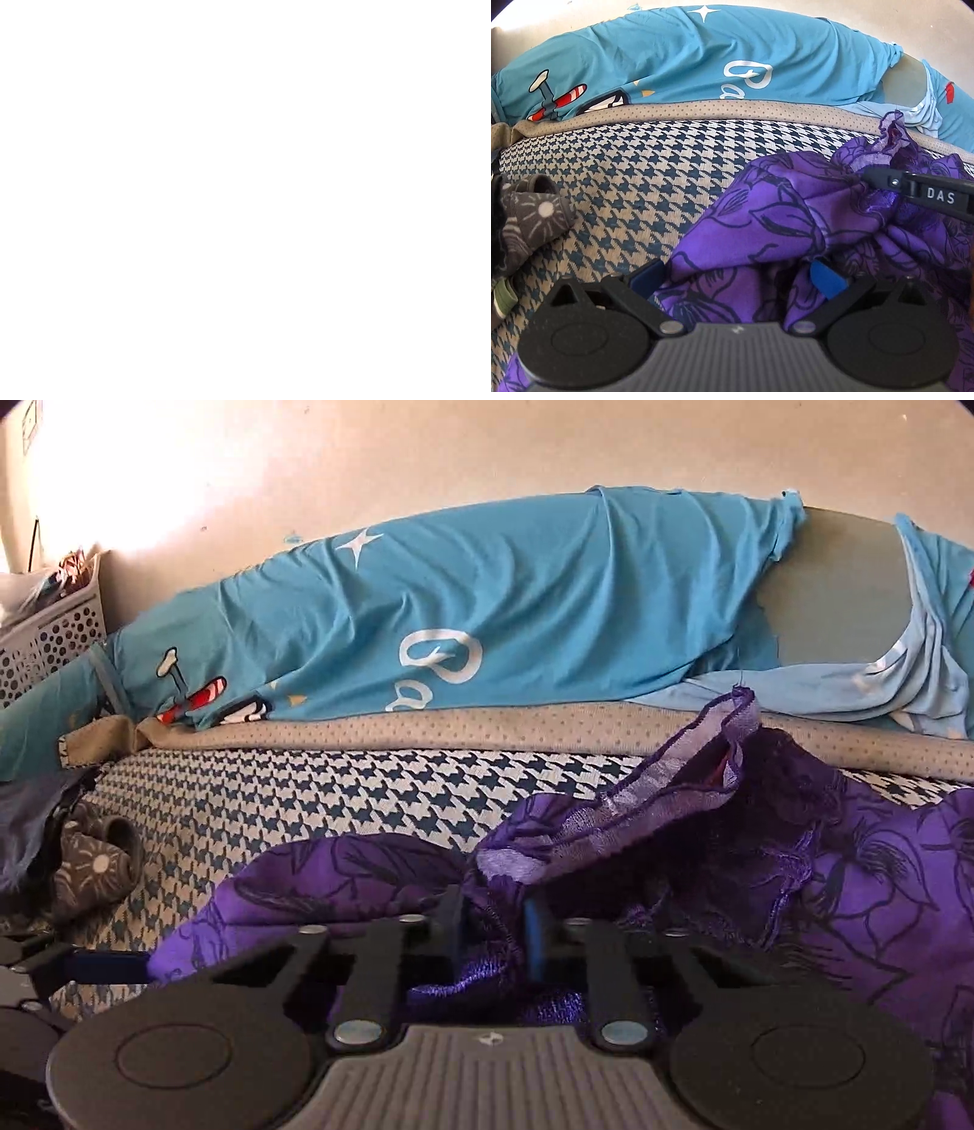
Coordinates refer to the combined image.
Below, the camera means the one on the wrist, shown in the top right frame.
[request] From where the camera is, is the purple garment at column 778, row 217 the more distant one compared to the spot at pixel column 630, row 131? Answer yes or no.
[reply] No
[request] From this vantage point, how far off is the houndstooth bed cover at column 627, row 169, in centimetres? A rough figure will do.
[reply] The houndstooth bed cover at column 627, row 169 sits about 23 centimetres away.
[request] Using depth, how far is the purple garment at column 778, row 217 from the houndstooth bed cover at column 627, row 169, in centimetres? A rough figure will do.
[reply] About 19 centimetres, straight-line.
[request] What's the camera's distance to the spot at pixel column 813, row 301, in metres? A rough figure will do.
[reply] I'd estimate 0.12 metres.
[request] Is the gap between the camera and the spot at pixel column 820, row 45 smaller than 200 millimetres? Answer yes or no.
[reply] No
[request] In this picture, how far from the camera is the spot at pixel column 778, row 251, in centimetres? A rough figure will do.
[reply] I'd estimate 12 centimetres.
